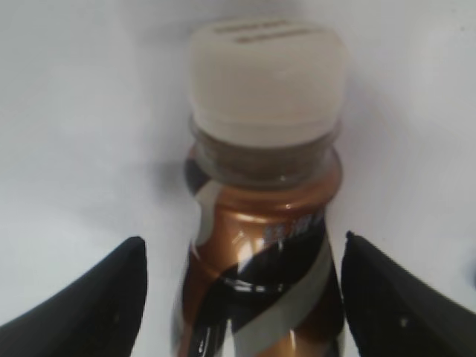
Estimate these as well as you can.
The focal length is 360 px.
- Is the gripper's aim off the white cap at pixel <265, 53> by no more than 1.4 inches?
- No
